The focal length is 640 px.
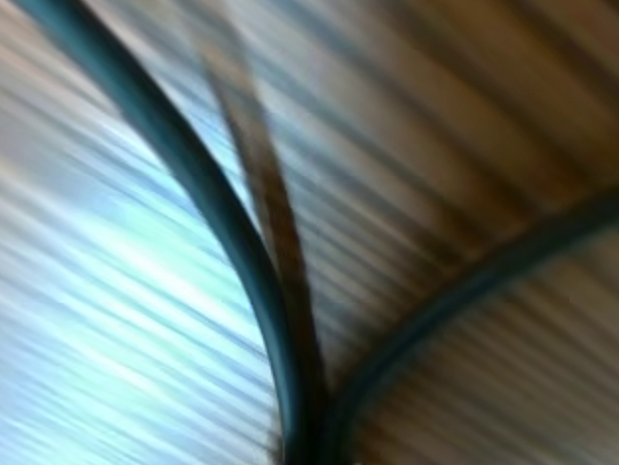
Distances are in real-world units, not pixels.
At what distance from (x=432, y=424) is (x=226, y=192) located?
0.130ft

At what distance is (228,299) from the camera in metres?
0.078

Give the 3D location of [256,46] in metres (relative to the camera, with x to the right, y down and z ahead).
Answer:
(-0.005, -0.017, 0.062)

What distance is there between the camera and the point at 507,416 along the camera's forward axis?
0.078 meters

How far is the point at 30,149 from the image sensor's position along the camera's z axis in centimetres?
7.3

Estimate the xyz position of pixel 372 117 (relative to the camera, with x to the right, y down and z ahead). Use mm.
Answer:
(6, -11, 63)

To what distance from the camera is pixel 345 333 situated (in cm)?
7.6

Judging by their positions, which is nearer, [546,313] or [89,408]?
[546,313]

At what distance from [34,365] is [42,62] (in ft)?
0.150

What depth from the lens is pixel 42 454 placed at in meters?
0.103

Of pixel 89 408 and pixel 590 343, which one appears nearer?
pixel 590 343

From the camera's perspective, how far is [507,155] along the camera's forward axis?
61mm

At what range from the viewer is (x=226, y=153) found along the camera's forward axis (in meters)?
0.068

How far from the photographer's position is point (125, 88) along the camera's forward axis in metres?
0.065

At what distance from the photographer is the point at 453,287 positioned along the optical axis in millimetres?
69

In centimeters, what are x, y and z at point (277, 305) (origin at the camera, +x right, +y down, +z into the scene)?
(-0.4, 0.9, 7.4)

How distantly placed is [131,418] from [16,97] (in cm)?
4.8

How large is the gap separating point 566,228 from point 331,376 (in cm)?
3.4

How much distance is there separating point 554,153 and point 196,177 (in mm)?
35

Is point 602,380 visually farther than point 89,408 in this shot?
No
